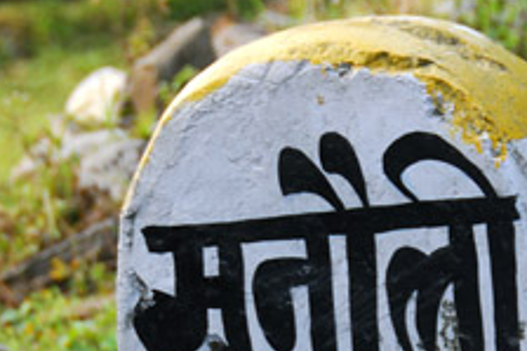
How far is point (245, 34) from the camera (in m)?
7.047
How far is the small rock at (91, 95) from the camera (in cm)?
694.9
